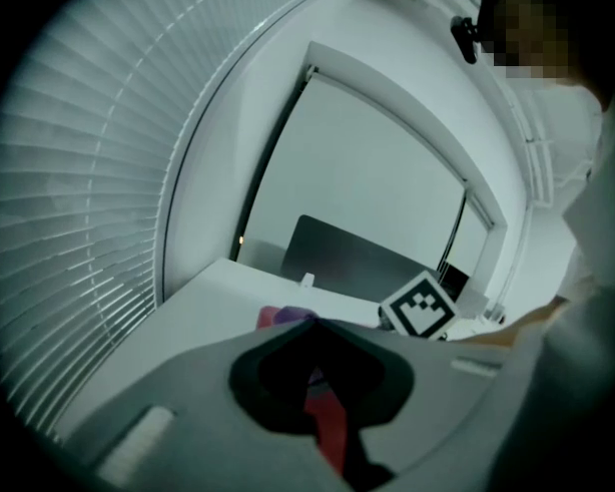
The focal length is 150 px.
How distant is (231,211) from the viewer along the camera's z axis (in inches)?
22.25

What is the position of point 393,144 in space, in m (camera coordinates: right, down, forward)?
(0.460, -0.546, 0.661)

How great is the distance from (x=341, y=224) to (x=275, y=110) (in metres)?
0.609

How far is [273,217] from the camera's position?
2.158 ft

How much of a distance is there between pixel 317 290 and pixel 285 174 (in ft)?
1.650

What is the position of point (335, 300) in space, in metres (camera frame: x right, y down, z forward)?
(0.104, 0.204, 0.547)

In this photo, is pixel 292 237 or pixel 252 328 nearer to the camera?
pixel 252 328

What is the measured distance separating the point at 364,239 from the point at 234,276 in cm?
47.5

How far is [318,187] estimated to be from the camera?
2.158ft

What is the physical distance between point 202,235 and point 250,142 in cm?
36.7

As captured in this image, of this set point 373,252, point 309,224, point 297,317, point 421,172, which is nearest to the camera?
point 297,317

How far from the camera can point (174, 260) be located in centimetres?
28.7

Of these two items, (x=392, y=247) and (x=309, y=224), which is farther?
(x=392, y=247)

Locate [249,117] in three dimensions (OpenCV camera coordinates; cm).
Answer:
(-17.7, -39.4, 36.5)

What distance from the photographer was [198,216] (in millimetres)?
341

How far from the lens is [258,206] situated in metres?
0.635

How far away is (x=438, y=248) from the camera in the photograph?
880 mm

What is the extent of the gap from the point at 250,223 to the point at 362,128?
2.344 feet

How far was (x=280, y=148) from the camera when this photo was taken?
589mm

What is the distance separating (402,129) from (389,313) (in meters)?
0.995

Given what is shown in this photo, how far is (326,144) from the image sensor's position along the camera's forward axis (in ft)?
2.016

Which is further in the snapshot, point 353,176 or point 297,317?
point 353,176

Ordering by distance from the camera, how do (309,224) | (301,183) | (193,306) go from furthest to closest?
(301,183), (309,224), (193,306)
